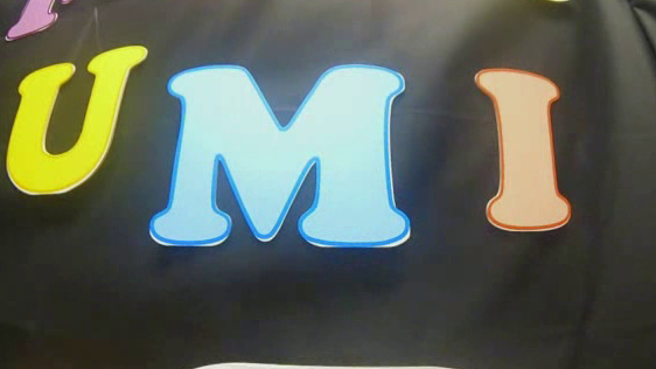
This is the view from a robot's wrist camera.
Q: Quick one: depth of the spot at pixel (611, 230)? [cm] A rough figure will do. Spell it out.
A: Forty-nine centimetres
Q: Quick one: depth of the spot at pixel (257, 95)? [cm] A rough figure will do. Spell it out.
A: Fifty-two centimetres
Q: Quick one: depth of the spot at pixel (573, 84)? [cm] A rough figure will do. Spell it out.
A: Fifty-five centimetres
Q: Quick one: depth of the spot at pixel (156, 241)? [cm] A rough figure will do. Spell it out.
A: Forty-eight centimetres
